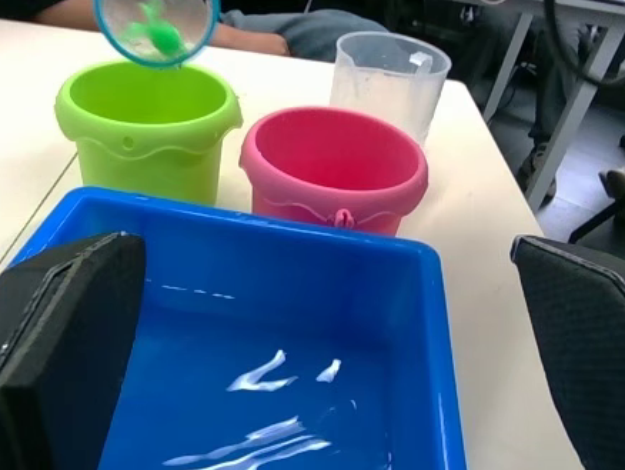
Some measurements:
<question>Which lies at a shorter distance from the camera: point x=411, y=366 or point x=605, y=426?</question>
<answer>Point x=605, y=426 is in front.</answer>
<question>If you measured from the camera, would point x=110, y=186 or point x=327, y=417 be closer?</question>
<answer>Point x=327, y=417, I think.</answer>
<question>For this image, determine the depth of point x=358, y=257. I need it in meters.</question>
<answer>Approximately 0.271 metres.</answer>
<question>Depth estimate for point x=360, y=396, please. I need it in meters.</question>
<answer>Point x=360, y=396 sits about 0.272 metres away.</answer>
